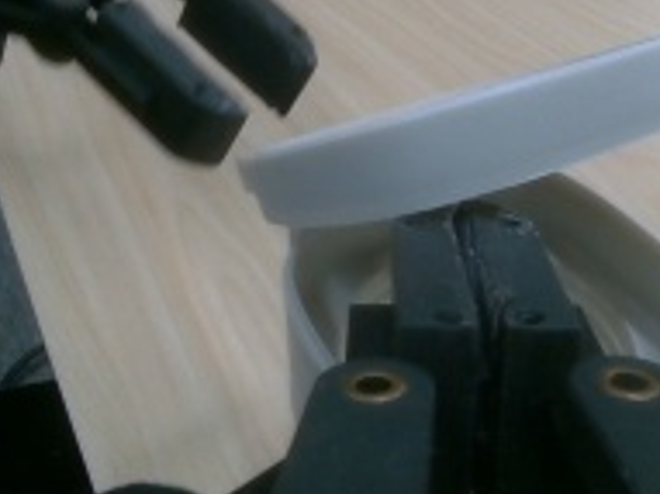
- does the camera sit more than 20 cm from point 240,209
Options: Yes | No
- Yes
- Tell me the distance between the camera and point 229,119.
Options: 17.4 cm | 8.7 cm | 12.3 cm
- 17.4 cm
- Find the distance between point 22,136 and the camera.
Options: 36.2 cm | 52.8 cm
- 36.2 cm
- Distance of point 57,171 relative to point 209,350?
Options: 6.4 cm | 3.2 cm | 12.9 cm
- 12.9 cm
- I'd like the distance from the camera to point 57,171.
Options: 34.2 cm | 70.1 cm
- 34.2 cm
- Of point 209,350 and point 60,129, which has the smaller depth?
Options: point 60,129 | point 209,350
- point 209,350
